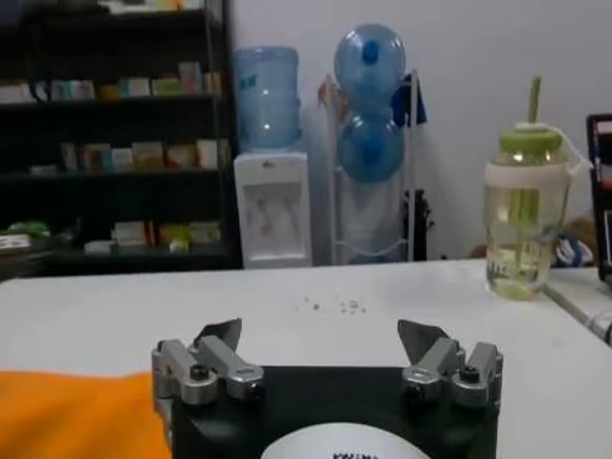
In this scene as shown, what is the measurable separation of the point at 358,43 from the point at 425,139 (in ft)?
2.263

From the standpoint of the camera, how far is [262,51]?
1.583 metres

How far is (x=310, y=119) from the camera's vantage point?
1956 mm

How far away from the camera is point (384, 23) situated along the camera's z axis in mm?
1826

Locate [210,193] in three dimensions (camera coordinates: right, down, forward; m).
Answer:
(-0.484, -0.178, 2.057)

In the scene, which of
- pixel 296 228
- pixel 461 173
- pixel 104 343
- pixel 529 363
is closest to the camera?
pixel 529 363

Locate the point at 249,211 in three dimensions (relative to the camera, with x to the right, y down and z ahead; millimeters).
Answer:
(-239, -76, 1738)

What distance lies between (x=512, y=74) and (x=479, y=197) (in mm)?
587

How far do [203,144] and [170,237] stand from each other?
0.481 m

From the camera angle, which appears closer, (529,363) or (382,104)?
(529,363)

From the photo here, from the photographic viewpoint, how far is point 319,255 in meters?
2.174

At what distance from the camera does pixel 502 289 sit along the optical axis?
53.5 centimetres

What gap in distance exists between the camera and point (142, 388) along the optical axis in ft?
1.264

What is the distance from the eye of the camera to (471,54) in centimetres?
186.2

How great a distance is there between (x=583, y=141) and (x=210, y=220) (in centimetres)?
186.2

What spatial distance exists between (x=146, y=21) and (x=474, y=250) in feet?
6.167

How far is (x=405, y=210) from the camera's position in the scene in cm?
188.1

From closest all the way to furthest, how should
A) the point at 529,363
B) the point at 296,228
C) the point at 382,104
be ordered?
the point at 529,363 < the point at 382,104 < the point at 296,228

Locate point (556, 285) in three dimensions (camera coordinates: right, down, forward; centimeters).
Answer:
(33.1, 7.4, 54.3)

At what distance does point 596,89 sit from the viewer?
6.241ft

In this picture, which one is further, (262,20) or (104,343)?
(262,20)

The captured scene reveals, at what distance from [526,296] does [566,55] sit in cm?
182.2

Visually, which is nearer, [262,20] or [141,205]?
[262,20]
